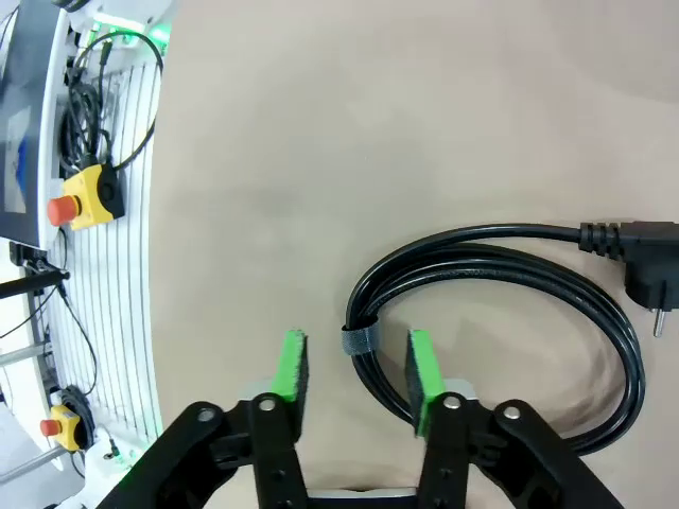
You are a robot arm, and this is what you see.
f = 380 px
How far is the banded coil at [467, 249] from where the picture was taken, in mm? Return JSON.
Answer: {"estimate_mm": 168}
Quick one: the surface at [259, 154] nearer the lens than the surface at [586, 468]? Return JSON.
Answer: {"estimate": false}
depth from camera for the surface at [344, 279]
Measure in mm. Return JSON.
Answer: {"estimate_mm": 203}
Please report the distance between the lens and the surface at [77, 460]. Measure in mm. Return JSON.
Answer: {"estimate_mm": 646}
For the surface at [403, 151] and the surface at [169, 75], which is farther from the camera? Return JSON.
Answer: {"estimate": "surface at [169, 75]"}
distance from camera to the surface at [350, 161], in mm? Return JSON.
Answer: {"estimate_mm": 192}
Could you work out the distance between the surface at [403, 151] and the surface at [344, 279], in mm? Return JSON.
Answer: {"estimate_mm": 73}
